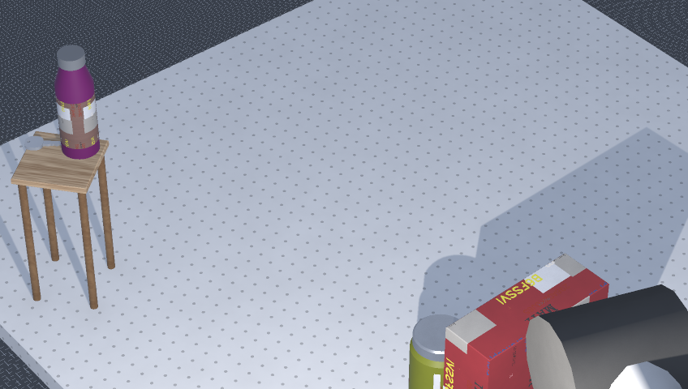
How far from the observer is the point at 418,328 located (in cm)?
213.6

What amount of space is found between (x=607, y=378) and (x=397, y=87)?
3.825 ft

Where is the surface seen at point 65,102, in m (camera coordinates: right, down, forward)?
(-0.305, -0.101, 2.232)

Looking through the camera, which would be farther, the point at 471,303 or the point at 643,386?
the point at 471,303

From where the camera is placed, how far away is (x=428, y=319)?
214.6cm

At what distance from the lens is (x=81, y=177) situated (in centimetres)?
225.8

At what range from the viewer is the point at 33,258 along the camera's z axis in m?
2.338

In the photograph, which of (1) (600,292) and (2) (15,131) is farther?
(2) (15,131)

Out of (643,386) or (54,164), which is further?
(54,164)

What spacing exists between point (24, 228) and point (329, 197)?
0.407 metres

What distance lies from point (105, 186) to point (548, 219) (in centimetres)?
54.7

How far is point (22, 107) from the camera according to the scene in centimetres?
412.7

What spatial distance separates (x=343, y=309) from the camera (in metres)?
2.369

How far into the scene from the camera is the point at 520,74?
8.905 ft

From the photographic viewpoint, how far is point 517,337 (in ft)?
6.643

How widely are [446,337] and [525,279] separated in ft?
0.360

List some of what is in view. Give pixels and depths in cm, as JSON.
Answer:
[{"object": "bottle", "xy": [75, 104], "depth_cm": 223.2}]

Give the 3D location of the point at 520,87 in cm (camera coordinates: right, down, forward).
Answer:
(23.3, -14.2, 269.4)
